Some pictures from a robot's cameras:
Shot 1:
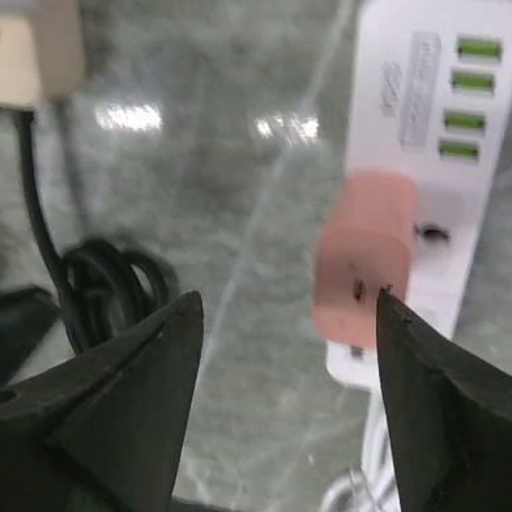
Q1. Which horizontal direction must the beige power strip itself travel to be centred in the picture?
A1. Right

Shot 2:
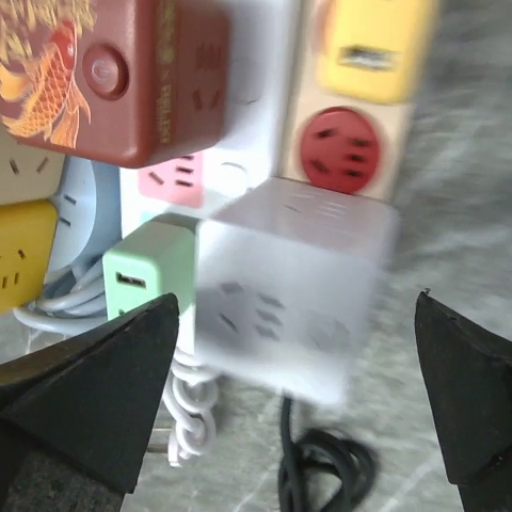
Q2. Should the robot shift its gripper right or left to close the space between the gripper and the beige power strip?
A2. Right

